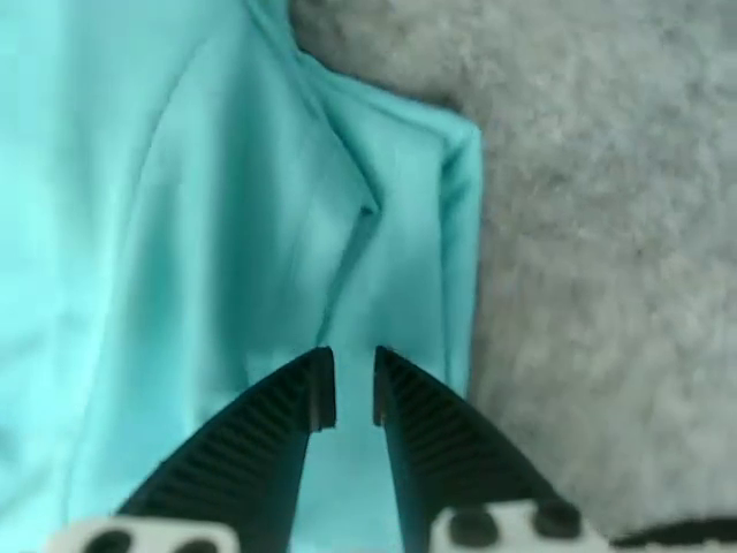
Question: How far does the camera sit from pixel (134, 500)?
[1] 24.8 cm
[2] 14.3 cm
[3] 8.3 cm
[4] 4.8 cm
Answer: [3]

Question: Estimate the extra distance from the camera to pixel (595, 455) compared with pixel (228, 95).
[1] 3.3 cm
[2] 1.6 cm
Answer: [1]

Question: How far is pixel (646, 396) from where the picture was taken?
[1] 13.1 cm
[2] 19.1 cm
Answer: [1]

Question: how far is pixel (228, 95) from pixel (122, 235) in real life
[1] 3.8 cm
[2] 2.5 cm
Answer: [1]

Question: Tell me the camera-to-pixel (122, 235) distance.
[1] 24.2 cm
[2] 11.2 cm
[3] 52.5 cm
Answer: [2]

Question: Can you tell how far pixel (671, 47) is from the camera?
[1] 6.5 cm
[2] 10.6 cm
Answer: [2]

